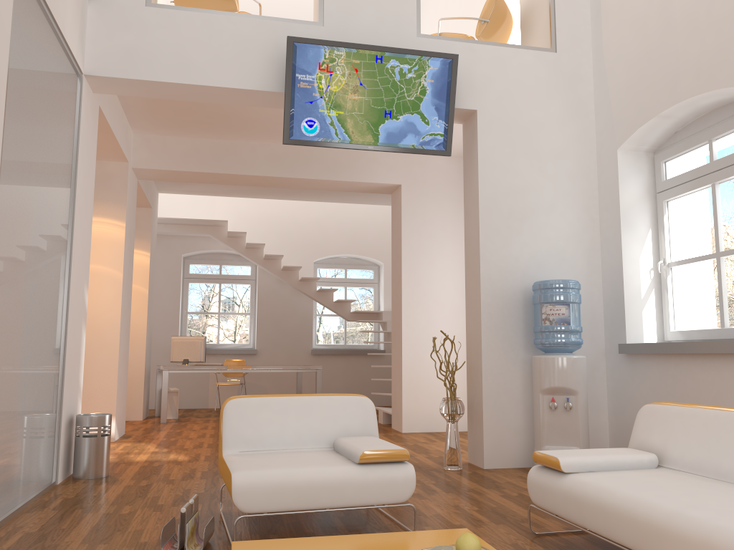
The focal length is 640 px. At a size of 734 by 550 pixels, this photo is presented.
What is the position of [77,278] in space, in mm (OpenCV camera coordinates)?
(-2180, 30, 4780)

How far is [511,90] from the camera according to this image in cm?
554

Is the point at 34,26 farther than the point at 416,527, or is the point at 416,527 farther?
the point at 34,26

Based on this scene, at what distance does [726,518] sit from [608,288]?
3.46 metres

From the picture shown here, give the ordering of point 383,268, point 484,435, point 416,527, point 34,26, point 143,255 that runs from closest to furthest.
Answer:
point 416,527 < point 34,26 < point 484,435 < point 143,255 < point 383,268

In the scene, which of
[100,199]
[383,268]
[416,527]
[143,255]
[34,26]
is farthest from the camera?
[383,268]

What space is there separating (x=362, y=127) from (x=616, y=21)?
7.83ft

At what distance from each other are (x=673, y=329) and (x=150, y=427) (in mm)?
6078

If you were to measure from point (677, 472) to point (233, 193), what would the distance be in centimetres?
808

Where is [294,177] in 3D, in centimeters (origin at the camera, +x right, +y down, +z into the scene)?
(-86, -116, 755)

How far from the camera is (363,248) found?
1171 cm

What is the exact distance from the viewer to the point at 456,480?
15.1 ft

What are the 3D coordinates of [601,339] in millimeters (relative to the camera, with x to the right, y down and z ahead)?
(1999, 554, 5429)

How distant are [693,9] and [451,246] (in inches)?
154

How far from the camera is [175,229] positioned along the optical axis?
1038 cm

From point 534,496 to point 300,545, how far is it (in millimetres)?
1254

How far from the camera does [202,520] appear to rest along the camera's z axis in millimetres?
3466

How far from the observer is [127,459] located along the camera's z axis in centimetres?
548

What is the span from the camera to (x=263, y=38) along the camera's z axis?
5123 mm

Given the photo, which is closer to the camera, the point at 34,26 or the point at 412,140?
the point at 34,26

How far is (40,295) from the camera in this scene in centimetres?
394

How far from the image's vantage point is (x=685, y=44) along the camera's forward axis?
4563mm

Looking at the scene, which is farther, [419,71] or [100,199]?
[100,199]
